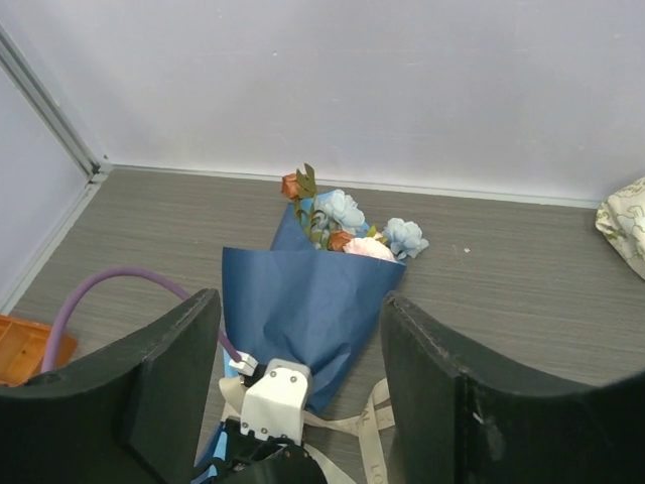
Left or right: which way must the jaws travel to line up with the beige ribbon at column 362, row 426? right
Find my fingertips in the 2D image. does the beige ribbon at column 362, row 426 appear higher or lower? lower
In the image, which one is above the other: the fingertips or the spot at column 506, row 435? the fingertips
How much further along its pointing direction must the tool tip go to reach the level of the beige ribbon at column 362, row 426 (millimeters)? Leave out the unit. 88
